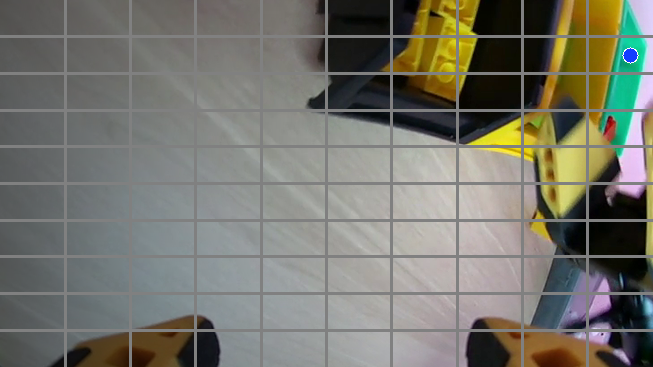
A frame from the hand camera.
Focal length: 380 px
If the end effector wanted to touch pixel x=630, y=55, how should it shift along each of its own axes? Right by 0.334 m; up by 0.039 m; forward by 0.275 m
